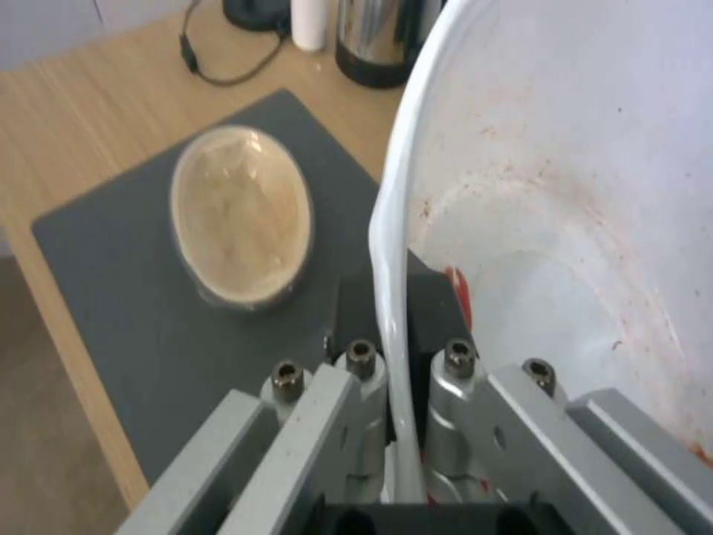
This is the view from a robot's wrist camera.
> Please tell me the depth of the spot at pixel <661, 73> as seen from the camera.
16.5 centimetres
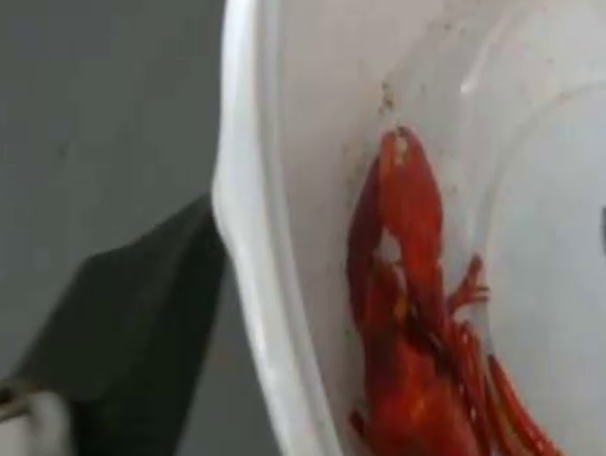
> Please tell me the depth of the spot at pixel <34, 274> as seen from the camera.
17.2 centimetres
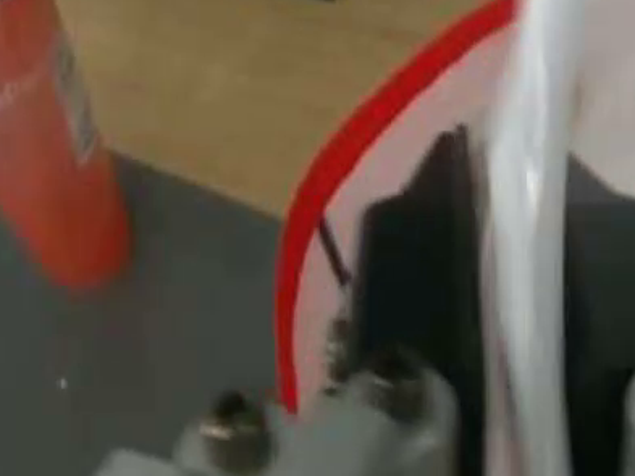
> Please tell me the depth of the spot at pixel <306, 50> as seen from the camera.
58.9 centimetres
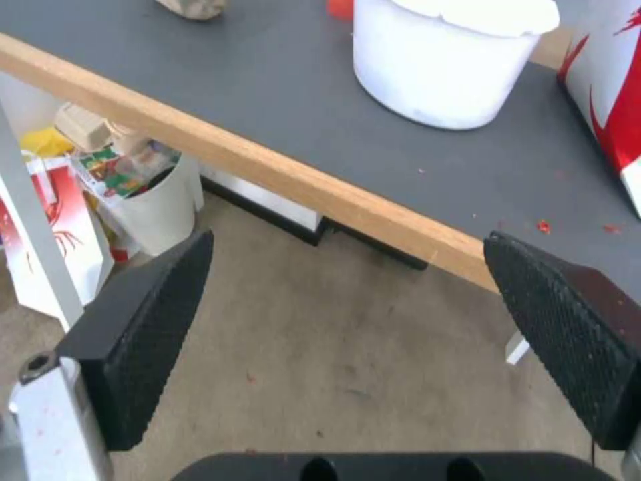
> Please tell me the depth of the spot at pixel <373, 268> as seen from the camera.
129.7 centimetres
